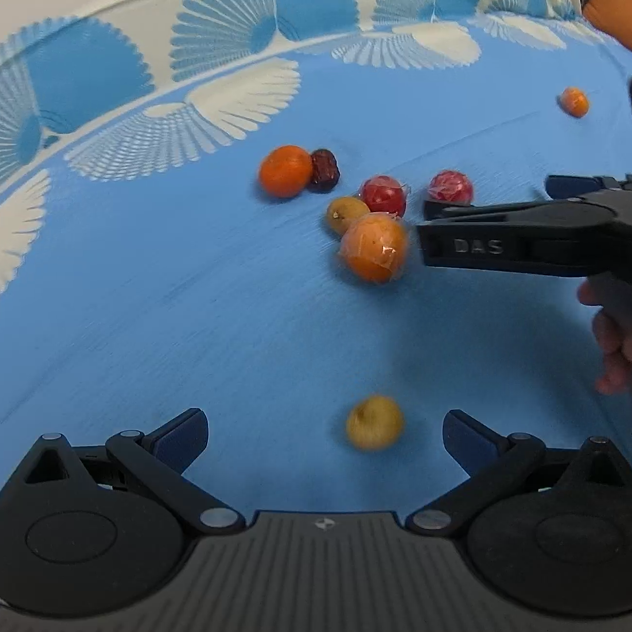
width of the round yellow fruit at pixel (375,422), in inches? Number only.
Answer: 1
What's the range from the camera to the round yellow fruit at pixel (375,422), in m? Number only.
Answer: 0.15
